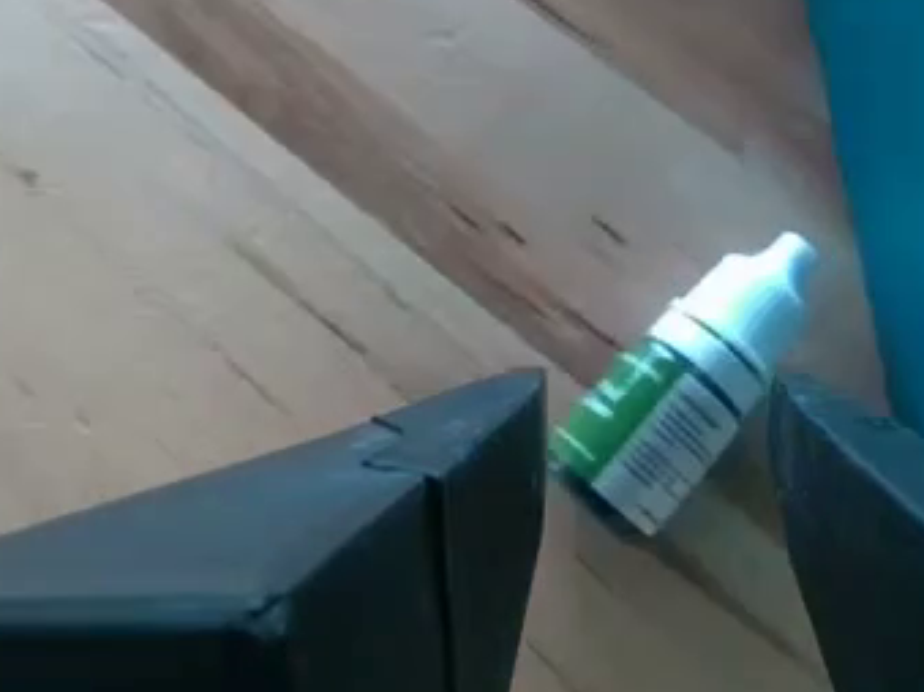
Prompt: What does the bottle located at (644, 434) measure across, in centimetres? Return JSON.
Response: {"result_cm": 1.7}

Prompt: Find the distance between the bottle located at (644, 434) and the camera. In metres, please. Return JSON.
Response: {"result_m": 0.117}

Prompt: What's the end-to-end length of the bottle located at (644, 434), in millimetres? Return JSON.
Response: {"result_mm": 48}

